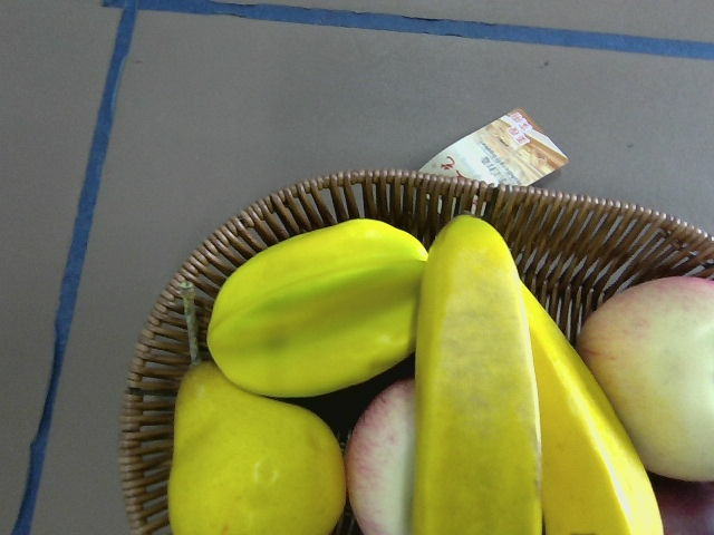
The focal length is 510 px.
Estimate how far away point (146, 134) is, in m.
0.295
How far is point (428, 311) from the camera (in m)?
0.181
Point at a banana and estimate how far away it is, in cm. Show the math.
Pixel: (476, 468)
Edge pixels: (415, 375), (533, 375)
Apparent size = 533 − 415 = 118 px
Physical size ≈ 3.8 cm
Depth = focal length × physical size / apparent size = 510 × 3.8 / 118 = 16.4 cm
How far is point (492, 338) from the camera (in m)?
0.167
